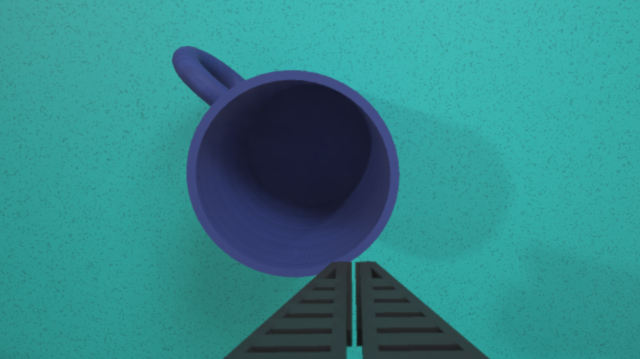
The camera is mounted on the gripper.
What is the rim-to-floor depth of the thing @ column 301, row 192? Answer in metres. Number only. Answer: 0.08
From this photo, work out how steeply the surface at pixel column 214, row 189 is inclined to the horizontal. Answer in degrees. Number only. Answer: 89
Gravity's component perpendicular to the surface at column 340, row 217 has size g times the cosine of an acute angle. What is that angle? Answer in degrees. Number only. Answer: 89
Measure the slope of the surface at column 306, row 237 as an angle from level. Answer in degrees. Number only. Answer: 89
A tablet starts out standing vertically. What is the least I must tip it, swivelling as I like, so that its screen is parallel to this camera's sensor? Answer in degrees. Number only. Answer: 76
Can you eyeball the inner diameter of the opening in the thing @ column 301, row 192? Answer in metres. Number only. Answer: 0.07
